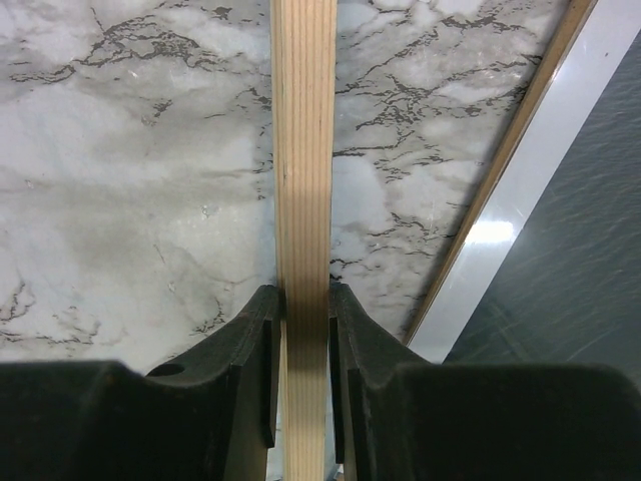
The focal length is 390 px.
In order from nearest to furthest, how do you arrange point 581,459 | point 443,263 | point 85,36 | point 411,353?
point 581,459 < point 411,353 < point 85,36 < point 443,263

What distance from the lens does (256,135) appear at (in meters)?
0.13

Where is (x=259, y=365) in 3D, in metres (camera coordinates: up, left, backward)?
(-0.030, 0.016, -0.097)

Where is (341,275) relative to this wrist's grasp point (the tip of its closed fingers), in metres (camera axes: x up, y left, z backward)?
(0.007, -0.013, -0.004)

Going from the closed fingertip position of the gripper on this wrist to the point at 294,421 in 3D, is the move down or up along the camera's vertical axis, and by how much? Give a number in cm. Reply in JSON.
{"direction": "down", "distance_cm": 5.0}

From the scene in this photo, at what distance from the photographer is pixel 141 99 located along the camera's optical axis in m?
0.13

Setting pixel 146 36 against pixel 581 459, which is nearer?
pixel 581 459

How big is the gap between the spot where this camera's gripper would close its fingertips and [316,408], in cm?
4.4

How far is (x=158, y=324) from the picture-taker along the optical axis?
0.528ft

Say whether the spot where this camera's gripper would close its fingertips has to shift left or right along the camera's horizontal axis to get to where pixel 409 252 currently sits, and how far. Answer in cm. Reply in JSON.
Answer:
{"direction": "right", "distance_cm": 3.9}

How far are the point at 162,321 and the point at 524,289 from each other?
0.14m

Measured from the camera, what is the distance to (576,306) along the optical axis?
0.499 ft

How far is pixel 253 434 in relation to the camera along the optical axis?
0.295 feet

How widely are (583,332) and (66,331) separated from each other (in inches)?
8.34

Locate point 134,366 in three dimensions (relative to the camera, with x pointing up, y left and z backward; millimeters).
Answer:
(-53, 81, -169)

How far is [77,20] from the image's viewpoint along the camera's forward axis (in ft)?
0.40

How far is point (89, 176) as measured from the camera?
0.454 feet

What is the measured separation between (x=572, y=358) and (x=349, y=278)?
0.327 ft

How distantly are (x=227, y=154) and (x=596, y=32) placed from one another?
12.2 cm

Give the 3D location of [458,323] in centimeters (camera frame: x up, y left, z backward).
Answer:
(-3.2, -5.4, -15.6)

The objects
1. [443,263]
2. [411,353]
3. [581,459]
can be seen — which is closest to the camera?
[581,459]

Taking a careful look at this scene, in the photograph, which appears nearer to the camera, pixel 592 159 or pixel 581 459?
pixel 581 459

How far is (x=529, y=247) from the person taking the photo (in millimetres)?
143

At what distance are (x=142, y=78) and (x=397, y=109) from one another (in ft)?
0.28

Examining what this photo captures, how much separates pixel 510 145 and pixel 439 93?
3.0 cm

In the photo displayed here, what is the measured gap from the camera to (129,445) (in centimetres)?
4.1

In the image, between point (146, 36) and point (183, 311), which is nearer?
point (146, 36)
